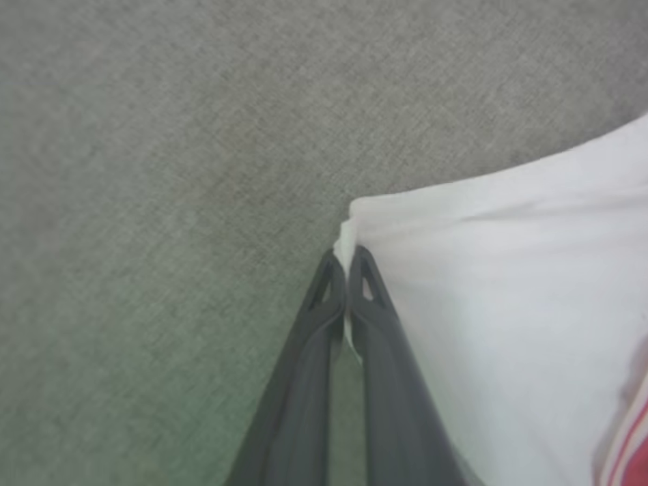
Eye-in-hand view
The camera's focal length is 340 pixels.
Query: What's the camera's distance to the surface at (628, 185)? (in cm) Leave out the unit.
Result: 10.1
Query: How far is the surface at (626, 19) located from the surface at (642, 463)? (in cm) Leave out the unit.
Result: 16.2
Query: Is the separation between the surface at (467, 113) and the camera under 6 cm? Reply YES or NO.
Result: NO.
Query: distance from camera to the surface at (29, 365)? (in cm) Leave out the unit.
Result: 10.4
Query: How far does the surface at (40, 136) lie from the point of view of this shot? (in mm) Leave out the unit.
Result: 112
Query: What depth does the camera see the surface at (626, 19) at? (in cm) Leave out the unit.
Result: 10.9
